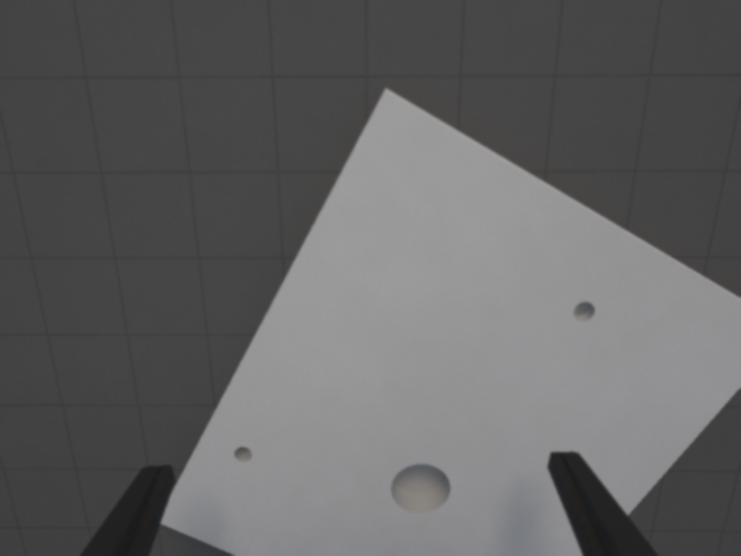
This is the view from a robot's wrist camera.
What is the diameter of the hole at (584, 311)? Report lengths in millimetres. 5 millimetres.
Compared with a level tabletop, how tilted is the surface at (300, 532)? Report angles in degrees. 0°.
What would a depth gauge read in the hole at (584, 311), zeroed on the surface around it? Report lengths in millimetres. 4 millimetres.
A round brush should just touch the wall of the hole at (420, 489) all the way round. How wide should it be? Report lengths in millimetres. 17 millimetres.
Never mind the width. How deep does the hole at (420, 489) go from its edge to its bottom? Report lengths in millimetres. 9 millimetres.
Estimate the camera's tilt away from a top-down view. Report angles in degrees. 18°.
